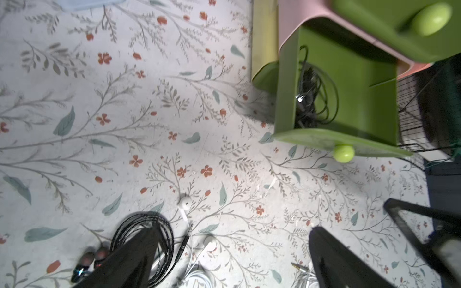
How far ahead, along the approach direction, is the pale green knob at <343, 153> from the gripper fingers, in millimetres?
114 mm
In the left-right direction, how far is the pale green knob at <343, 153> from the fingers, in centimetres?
right: 14.2 cm
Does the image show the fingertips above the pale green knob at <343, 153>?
no
